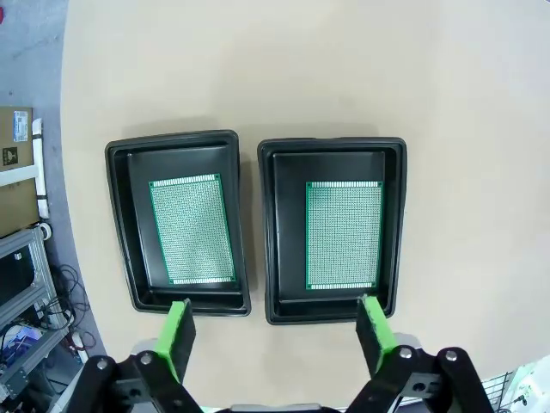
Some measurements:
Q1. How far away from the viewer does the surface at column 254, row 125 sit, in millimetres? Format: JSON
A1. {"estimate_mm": 297}

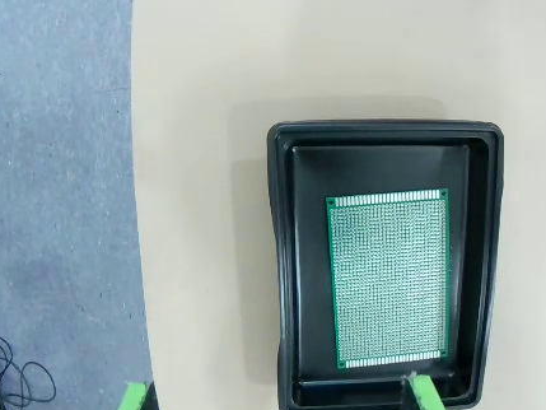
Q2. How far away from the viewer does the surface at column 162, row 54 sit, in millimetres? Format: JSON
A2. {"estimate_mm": 280}

